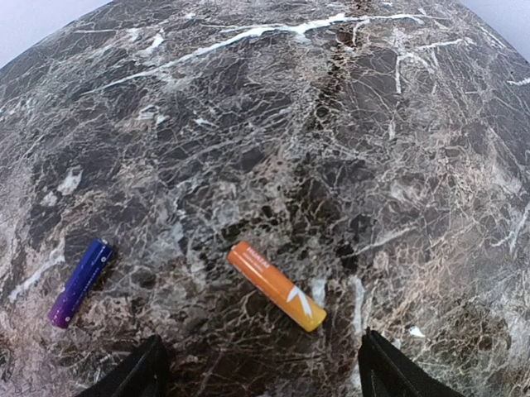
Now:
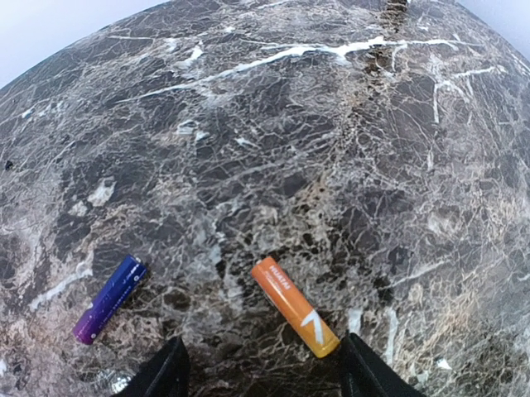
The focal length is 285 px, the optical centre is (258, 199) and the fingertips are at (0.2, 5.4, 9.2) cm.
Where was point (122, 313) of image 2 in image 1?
[93, 295]
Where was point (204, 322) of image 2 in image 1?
[170, 298]
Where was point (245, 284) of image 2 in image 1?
[207, 259]
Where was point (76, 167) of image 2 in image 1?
[46, 159]
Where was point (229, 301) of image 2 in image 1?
[193, 276]
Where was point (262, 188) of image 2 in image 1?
[221, 165]
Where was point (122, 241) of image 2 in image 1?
[90, 226]
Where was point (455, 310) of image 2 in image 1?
[425, 277]
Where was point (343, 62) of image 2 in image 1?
[302, 39]
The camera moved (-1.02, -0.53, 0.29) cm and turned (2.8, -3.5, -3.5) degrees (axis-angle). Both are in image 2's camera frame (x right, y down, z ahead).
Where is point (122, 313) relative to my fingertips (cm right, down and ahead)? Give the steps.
Match in image 1: (93, 295)
Lens distortion: too large to triangulate
Estimated depth ≈ 10.1 cm
Right of the camera ≈ -5.6 cm
Down from the camera ≈ 4.7 cm
Offset = (right, down, depth) - fingertips = (-5.6, 4.7, 10.1) - (0.2, 5.4, 9.2) = (-5.8, -0.7, 0.9) cm
Between the fingers? no
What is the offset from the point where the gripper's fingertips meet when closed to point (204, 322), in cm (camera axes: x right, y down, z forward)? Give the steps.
Match in image 1: (170, 298)
Lens distortion: too large to triangulate
Estimated depth ≈ 10.2 cm
Right of the camera ≈ -2.1 cm
Down from the camera ≈ 4.8 cm
Offset = (right, down, depth) - fingertips = (-2.1, 4.8, 10.2) - (0.2, 5.4, 9.2) = (-2.3, -0.6, 1.0) cm
Between the fingers? maybe
